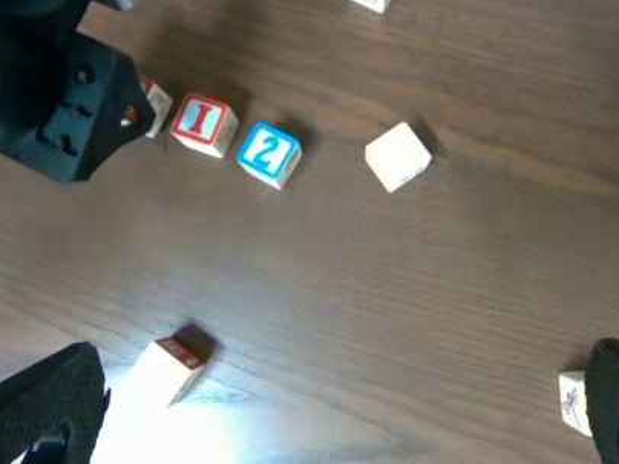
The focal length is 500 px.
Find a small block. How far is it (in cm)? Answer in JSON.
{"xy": [572, 379], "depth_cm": 29.2}
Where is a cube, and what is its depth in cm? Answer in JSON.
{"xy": [268, 156], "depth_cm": 31.3}
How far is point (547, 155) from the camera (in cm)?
33.9
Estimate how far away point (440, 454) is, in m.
0.304
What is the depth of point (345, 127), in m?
0.347
